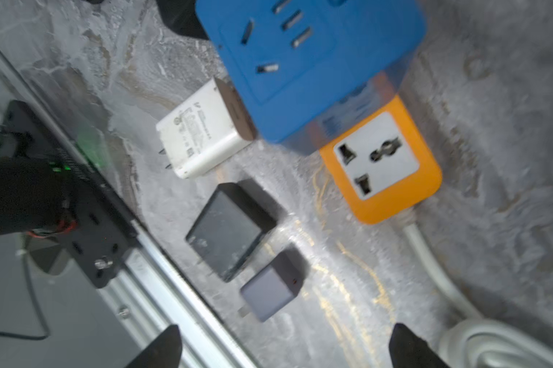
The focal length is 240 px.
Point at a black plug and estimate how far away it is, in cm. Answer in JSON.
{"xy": [231, 229], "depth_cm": 17.0}
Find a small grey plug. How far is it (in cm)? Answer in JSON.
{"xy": [272, 285], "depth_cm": 16.4}
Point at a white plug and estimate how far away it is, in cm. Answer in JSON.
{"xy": [202, 131], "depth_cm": 17.0}
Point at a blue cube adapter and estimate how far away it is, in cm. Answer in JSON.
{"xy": [308, 56], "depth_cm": 8.1}
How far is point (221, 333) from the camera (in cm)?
21.2
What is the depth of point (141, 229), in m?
0.23
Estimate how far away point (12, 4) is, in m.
0.24
